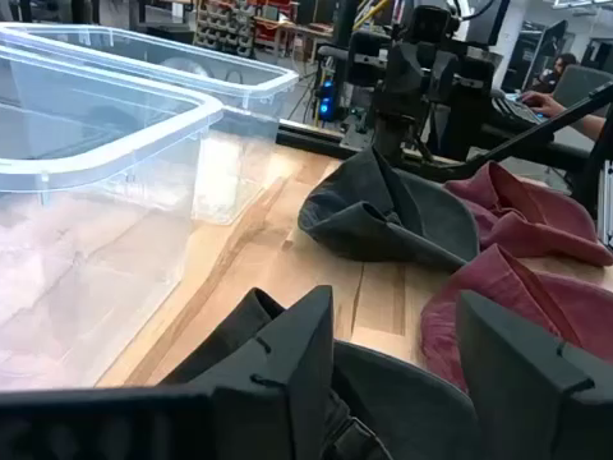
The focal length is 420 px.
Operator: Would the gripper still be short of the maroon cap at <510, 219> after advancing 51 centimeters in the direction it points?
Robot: No
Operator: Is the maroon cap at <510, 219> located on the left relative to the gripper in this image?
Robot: No
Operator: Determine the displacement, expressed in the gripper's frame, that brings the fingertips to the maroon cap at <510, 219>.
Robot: Right: 15.7 centimeters, then down: 9.0 centimeters, then forward: 35.2 centimeters
